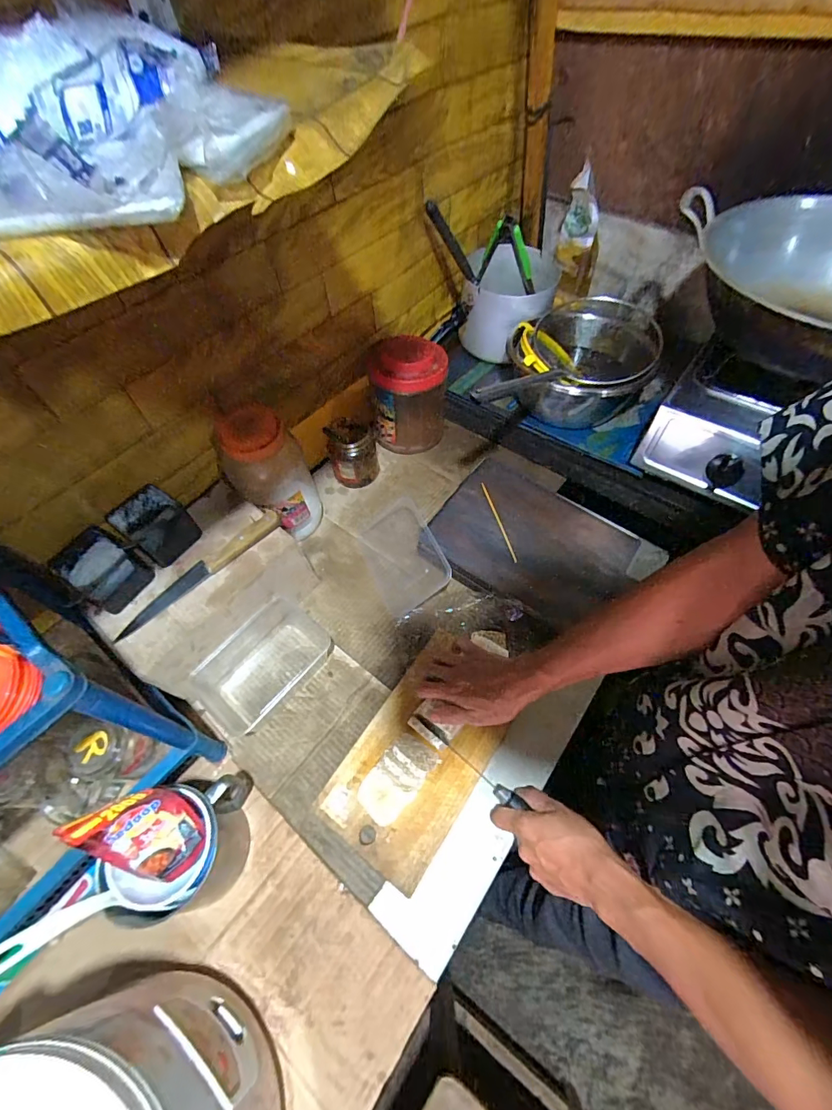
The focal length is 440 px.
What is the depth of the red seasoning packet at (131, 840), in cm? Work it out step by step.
Edge pixels: (57, 829), (203, 851)
True size ~ 15.1 cm
Size in pixels = sqrt((203 - 57)**2 + (851 - 829)**2) = 148 px
Distance from the camera = focal length * true size / size in pixels = 440 * 15.1 / 148 = 44.9 cm
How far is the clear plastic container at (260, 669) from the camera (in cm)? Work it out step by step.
Edge pixels: (206, 717), (311, 616)
True size ~ 20.8 cm
Size in pixels = sqrt((311 - 206)**2 + (717 - 616)**2) = 146 px
Distance from the camera = focal length * true size / size in pixels = 440 * 20.8 / 146 = 62.7 cm
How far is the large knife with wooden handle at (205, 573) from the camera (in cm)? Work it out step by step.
Edge pixels: (116, 636), (278, 515)
True size ~ 27.2 cm
Size in pixels = sqrt((278 - 116)**2 + (636 - 515)**2) = 202 px
Distance from the camera = focal length * true size / size in pixels = 440 * 27.2 / 202 = 59.2 cm
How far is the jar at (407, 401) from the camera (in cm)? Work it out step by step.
Edge pixels: (406, 335), (406, 454)
True size ~ 22.2 cm
Size in pixels = 454 - 335 = 119 px
Distance from the camera = focal length * true size / size in pixels = 440 * 22.2 / 119 = 82.1 cm
